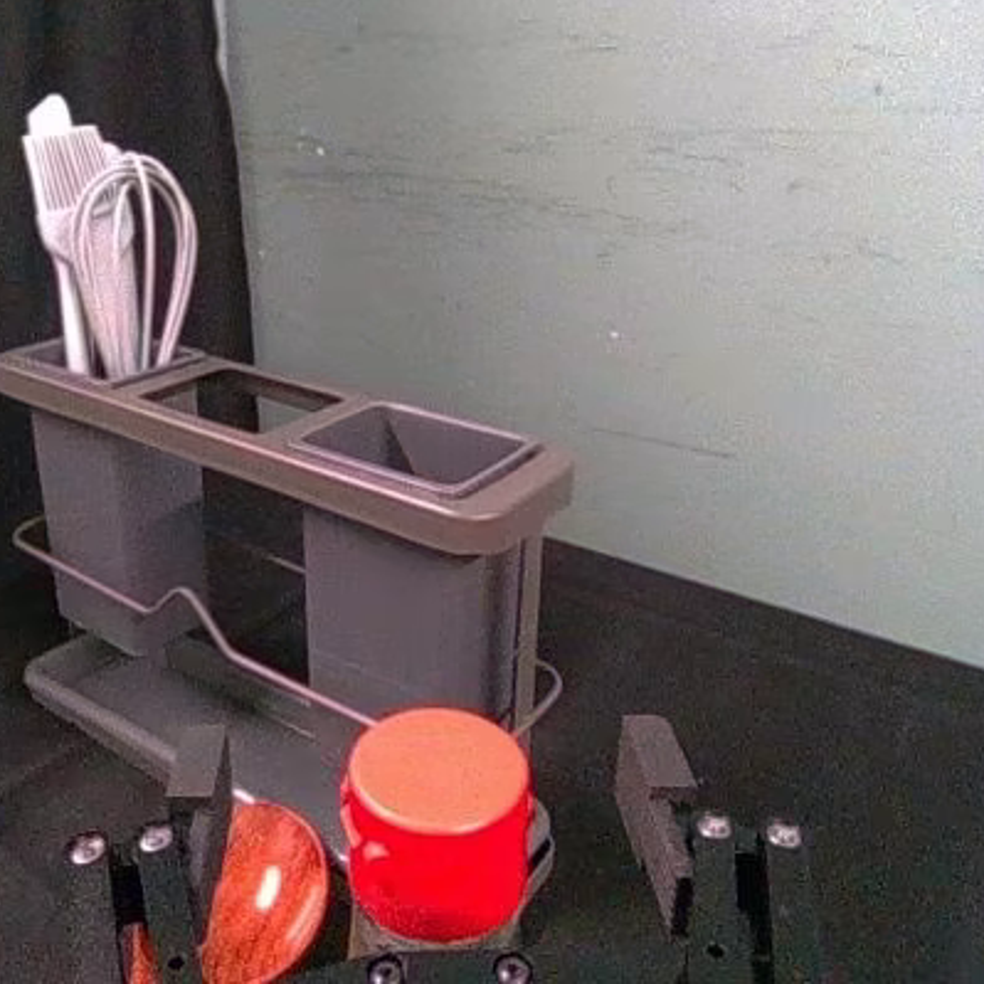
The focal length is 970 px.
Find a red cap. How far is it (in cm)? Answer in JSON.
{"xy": [437, 817], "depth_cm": 13.8}
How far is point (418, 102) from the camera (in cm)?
88.1
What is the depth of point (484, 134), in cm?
85.0
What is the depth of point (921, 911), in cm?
34.4
